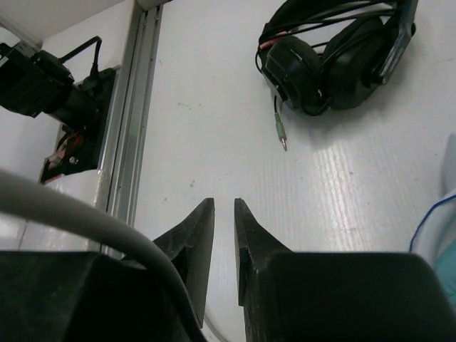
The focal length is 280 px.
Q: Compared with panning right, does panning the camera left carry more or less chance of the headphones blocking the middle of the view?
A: less
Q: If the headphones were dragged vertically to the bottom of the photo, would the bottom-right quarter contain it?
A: yes
